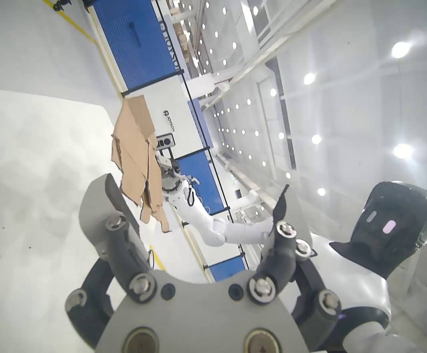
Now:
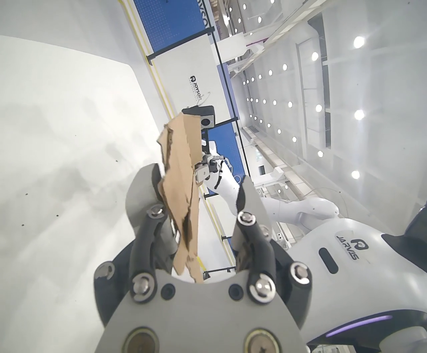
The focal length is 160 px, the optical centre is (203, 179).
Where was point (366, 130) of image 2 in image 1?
[323, 152]
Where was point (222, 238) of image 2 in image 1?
[204, 267]
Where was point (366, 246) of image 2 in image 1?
[315, 254]
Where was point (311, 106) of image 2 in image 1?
[275, 134]
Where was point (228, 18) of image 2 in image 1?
[197, 60]
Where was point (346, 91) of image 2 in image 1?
[302, 120]
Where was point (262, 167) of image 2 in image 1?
[238, 191]
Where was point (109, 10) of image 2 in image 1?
[85, 51]
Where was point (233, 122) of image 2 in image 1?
[206, 151]
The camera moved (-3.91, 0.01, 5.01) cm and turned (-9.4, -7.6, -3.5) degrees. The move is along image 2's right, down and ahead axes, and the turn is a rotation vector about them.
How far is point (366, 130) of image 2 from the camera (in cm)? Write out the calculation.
Match in image 1: (323, 152)
Lens distortion: too large to triangulate
Depth by eye ≈ 356.2 cm
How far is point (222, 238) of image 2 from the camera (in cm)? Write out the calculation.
Match in image 1: (204, 267)
Lens distortion: small
Without the rotation = (204, 267) rotated by (9.4, 7.6, 3.5) degrees = (220, 236)
Parallax in x = 220 - 222 = -2 px, too small to triangulate
Depth by eye ≈ 384.5 cm
